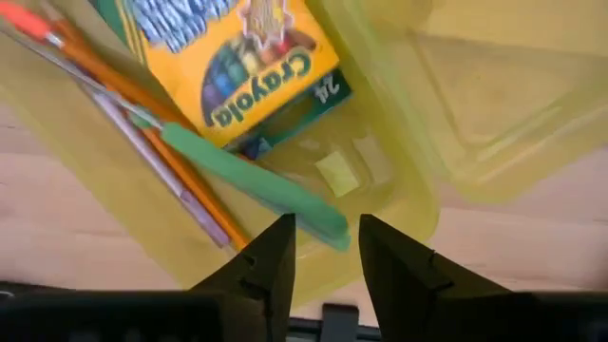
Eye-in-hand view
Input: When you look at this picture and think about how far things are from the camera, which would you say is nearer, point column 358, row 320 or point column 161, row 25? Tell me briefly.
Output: Point column 161, row 25 is closer to the camera.
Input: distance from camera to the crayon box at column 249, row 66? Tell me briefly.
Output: The camera is 5.1in from the crayon box at column 249, row 66.
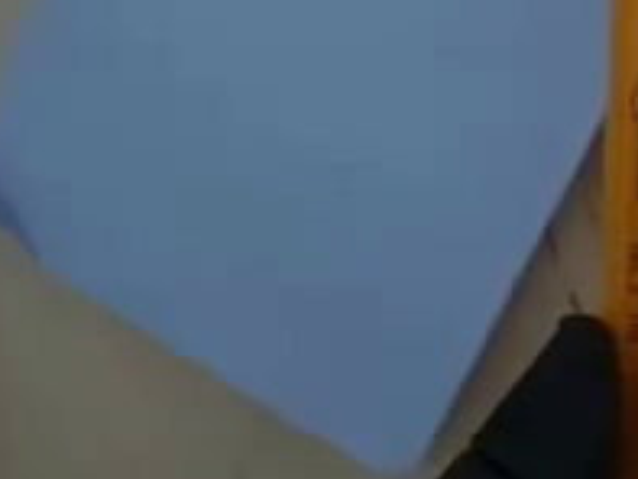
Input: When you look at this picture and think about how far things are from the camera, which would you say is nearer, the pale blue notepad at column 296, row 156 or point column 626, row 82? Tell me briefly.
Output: Point column 626, row 82 is closer to the camera.
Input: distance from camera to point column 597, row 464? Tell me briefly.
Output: The camera is 2.8in from point column 597, row 464.
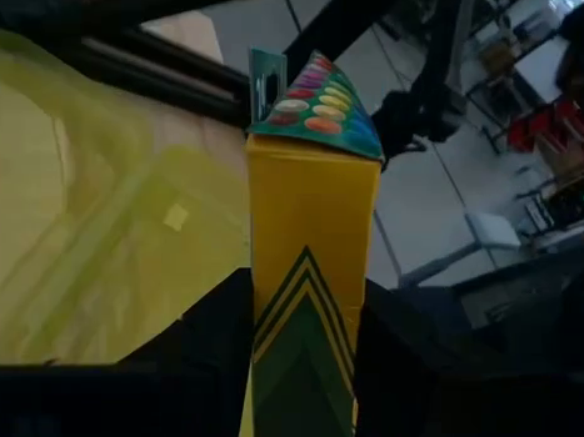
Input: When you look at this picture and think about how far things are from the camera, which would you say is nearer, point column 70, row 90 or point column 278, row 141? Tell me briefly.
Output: Point column 278, row 141 is closer to the camera.
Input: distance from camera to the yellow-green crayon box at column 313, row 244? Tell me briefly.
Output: The camera is 2.9in from the yellow-green crayon box at column 313, row 244.
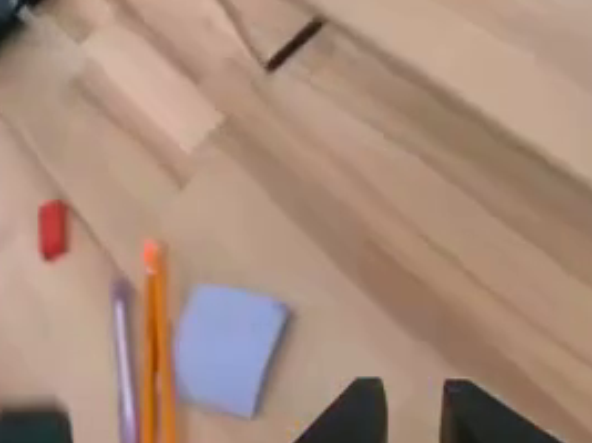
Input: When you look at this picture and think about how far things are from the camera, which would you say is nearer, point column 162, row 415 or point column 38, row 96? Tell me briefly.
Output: Point column 162, row 415 is closer to the camera.
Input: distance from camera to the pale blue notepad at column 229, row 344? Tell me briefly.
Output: The camera is 17.9in from the pale blue notepad at column 229, row 344.
